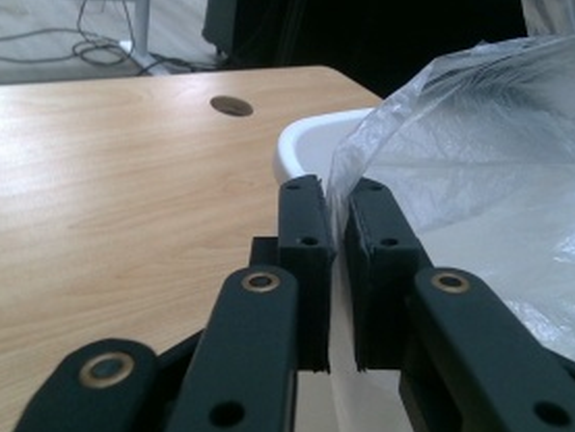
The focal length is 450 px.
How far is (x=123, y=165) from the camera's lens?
37.8cm

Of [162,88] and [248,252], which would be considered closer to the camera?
[248,252]

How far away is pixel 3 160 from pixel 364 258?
1.147ft

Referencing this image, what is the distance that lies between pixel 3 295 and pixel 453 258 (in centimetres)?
23.9

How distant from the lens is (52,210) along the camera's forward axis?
0.32 meters

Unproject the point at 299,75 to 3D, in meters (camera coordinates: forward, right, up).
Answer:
(0.645, 0.018, 0.199)

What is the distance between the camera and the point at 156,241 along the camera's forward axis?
0.32 meters

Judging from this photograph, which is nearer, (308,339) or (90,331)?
(308,339)

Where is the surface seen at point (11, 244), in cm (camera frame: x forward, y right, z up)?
(28.4, -17.2, -1.8)

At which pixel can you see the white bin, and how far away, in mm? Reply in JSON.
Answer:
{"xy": [310, 140], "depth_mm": 153}

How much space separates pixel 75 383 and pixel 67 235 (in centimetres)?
27.2

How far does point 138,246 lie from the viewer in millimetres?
309

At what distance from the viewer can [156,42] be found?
2203mm

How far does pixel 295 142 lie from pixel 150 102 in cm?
37.4

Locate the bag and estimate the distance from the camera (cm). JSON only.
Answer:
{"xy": [484, 175], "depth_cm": 16.7}

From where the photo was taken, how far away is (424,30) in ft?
4.52

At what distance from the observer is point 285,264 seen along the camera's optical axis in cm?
8.3

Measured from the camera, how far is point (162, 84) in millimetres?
514

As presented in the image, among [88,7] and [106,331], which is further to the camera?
[88,7]
